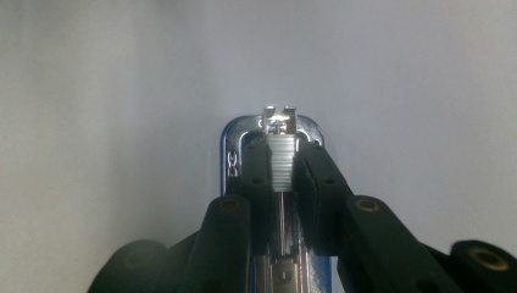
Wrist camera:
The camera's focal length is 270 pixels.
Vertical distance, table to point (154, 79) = 0.0 inches
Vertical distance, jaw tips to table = 1.6 inches
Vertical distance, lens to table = 5.9 inches
